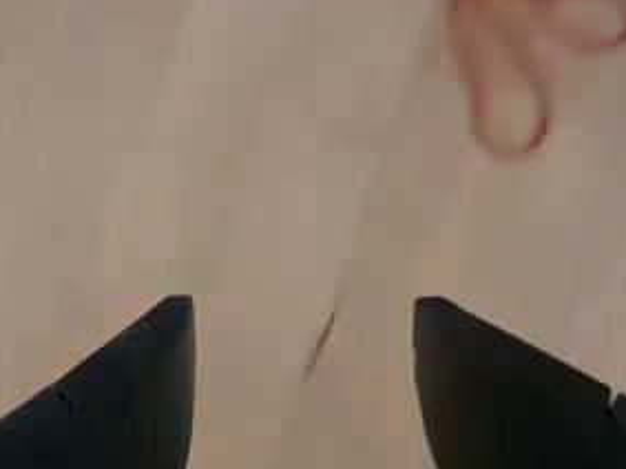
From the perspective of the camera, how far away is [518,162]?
1.007 feet

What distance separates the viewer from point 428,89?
306 millimetres

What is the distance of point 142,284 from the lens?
0.274 metres

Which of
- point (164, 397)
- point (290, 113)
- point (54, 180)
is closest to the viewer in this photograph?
point (164, 397)

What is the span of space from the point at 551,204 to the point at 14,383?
0.737 feet

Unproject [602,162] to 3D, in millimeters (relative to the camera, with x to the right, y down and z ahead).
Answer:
(118, -30, 313)

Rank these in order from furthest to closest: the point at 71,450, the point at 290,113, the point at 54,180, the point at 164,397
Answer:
the point at 290,113
the point at 54,180
the point at 164,397
the point at 71,450

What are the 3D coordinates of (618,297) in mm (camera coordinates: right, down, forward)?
(120, 25, 305)

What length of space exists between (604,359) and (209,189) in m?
0.169

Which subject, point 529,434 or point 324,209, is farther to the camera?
point 324,209

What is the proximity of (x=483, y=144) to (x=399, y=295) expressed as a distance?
2.86 inches

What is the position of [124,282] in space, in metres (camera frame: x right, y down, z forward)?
(-0.074, 0.019, 0.273)

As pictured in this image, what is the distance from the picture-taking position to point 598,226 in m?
0.308

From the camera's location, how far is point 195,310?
0.276 metres

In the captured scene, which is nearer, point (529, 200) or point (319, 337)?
point (319, 337)

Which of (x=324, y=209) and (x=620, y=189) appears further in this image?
(x=620, y=189)

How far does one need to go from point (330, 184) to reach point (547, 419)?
0.224 metres

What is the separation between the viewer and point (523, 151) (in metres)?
0.308

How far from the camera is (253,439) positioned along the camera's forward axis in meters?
0.272

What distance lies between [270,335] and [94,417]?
0.702 ft

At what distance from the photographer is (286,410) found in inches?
10.86

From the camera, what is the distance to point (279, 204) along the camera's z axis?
288 millimetres

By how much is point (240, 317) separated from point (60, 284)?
0.232 feet
